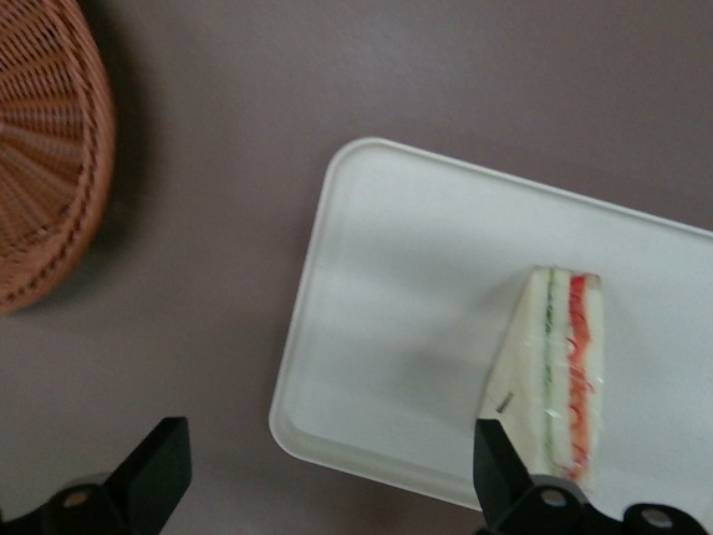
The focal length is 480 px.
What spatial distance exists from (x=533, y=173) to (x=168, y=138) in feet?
0.86

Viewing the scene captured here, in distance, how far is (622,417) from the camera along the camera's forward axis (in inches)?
14.44

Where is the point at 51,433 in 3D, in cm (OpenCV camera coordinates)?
(-27.5, 15.0, 44.1)

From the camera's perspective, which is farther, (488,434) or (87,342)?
(87,342)

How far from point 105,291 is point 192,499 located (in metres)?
0.20

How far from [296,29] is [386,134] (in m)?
0.09

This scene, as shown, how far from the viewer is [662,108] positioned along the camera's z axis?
0.31 meters

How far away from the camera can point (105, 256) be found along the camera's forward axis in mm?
388

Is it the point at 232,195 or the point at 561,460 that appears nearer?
the point at 561,460

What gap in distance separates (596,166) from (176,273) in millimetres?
321

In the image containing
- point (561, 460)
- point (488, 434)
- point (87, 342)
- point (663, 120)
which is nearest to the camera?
point (488, 434)

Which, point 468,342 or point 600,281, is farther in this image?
point 468,342

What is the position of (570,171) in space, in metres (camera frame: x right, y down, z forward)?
(0.148, -0.067, 0.328)

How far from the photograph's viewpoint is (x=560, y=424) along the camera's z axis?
28.4 centimetres

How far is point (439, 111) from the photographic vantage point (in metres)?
0.33

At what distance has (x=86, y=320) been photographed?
0.41m

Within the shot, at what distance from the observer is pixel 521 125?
0.33 meters

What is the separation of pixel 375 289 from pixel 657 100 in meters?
0.23

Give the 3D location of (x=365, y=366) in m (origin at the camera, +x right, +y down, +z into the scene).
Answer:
(0.007, 0.079, 0.384)

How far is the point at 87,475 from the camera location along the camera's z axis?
17.63 inches

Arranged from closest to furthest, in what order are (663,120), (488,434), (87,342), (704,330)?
(488,434) < (663,120) < (704,330) < (87,342)

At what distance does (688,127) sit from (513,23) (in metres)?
0.14

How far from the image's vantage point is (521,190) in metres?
0.34
